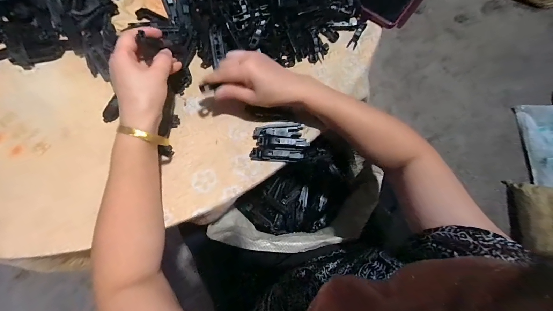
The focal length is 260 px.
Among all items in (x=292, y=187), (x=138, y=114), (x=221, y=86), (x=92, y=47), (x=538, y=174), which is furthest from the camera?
(x=538, y=174)

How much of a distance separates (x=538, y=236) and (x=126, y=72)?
5.114 ft

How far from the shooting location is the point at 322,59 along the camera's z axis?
0.43m

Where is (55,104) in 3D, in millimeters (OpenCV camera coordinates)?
(-338, -78, 394)

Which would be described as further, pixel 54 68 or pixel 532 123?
pixel 532 123

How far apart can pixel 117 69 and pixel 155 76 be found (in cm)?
3.8

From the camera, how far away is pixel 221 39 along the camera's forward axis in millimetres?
398

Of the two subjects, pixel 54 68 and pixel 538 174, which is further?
pixel 538 174

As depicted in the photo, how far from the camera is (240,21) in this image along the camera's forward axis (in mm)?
390

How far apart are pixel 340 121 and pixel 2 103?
507 millimetres

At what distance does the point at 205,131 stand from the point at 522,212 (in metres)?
1.37

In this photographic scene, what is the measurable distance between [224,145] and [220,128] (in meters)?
0.03

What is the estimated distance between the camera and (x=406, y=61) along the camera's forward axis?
4.449 ft

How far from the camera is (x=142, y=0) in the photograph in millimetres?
448

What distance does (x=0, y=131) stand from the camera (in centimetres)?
37.8

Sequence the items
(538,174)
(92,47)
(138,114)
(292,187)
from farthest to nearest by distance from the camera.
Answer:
(538,174) > (292,187) > (92,47) > (138,114)

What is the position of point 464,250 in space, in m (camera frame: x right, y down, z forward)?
(0.191, 0.097, 0.262)

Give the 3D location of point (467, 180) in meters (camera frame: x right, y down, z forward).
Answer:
(1.177, 0.152, 1.589)

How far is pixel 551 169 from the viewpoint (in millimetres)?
1204

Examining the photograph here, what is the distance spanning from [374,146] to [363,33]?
20.3 centimetres

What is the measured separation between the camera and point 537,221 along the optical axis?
1.06 meters

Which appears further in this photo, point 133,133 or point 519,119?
point 519,119

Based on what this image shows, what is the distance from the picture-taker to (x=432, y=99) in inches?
56.70
